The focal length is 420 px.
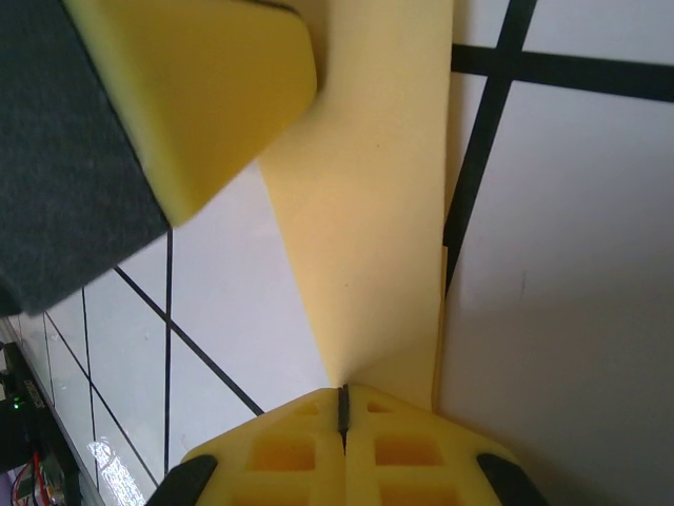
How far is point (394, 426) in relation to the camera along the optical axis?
72mm

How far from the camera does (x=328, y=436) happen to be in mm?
69

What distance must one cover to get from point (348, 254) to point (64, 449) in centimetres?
37.6

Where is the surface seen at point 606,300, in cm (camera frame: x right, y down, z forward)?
(3.7, 0.6, 5.7)

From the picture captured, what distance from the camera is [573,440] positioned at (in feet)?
0.208

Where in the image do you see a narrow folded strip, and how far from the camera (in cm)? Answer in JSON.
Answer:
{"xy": [369, 210], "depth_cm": 7.9}

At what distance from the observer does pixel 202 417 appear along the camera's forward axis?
152 millimetres

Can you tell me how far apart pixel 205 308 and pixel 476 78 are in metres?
0.106

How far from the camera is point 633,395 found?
0.186ft

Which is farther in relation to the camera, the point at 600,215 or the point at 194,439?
the point at 194,439

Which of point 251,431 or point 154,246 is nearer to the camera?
point 251,431

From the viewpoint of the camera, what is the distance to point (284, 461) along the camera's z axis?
0.238 feet

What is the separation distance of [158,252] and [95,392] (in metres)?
0.154

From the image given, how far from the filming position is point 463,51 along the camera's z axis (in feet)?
0.210

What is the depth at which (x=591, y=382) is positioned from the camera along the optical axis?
60 mm

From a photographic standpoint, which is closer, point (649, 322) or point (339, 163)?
point (649, 322)

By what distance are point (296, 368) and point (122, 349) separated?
134 millimetres

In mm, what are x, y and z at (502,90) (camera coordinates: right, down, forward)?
(25, -25, 61)
